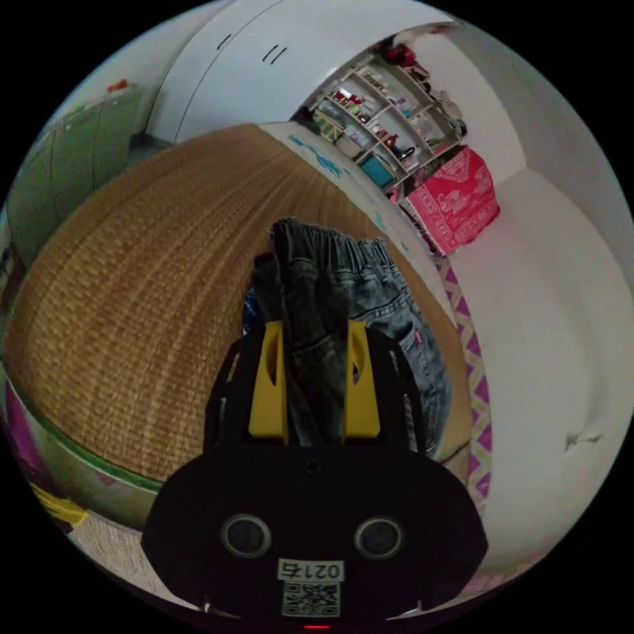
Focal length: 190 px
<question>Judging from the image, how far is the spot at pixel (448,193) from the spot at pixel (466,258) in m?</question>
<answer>0.83</answer>
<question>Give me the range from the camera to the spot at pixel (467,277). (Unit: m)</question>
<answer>1.80</answer>
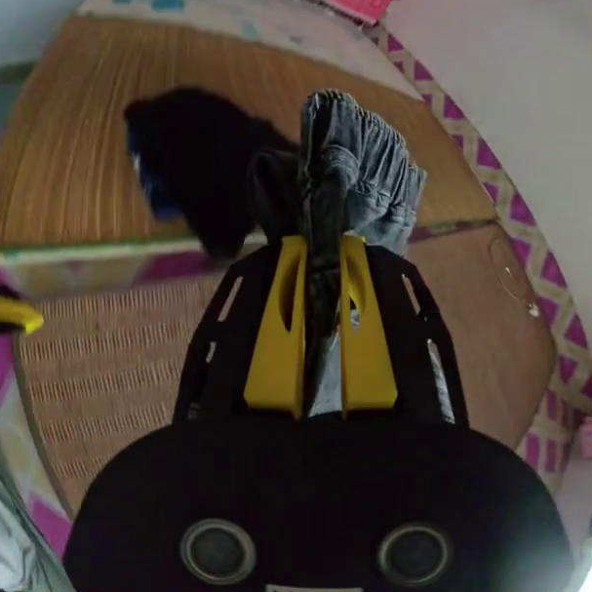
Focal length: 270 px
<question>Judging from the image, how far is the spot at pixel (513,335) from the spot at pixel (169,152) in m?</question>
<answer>1.46</answer>
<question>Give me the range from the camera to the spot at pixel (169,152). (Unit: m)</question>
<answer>0.53</answer>
